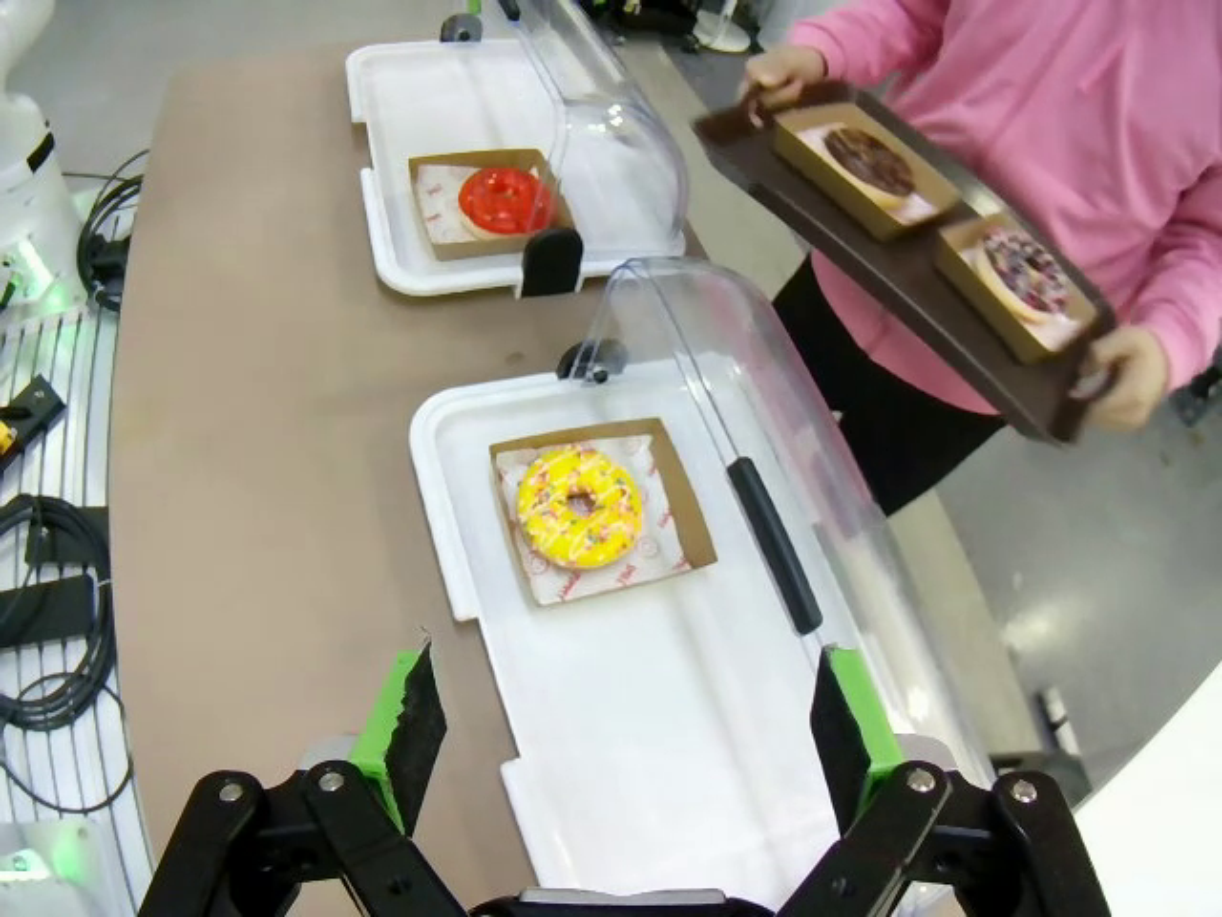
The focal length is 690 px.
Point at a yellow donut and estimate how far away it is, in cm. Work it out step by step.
Pixel: (579, 501)
Edge pixels: (518, 507), (640, 507)
Apparent size = 640 − 518 = 122 px
True size ≈ 9.0 cm
Depth = focal length × true size ÷ apparent size = 690 × 9.0 ÷ 122 = 50.9 cm
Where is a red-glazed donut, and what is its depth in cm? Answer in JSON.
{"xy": [506, 201], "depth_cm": 62.8}
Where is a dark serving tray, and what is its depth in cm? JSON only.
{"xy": [898, 272], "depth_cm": 46.5}
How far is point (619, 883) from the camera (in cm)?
40.4
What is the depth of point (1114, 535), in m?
2.022
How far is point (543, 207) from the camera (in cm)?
63.9
